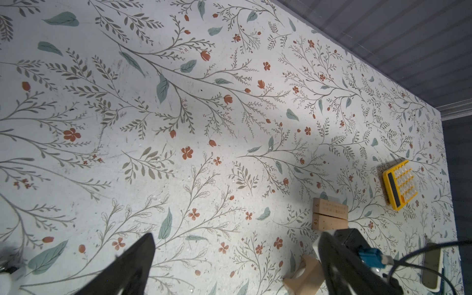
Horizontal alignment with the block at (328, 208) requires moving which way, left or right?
right
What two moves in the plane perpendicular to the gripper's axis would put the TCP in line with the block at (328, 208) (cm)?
17.1 centimeters right, 14.0 centimeters down
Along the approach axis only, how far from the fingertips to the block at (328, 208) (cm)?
16.0 centimeters
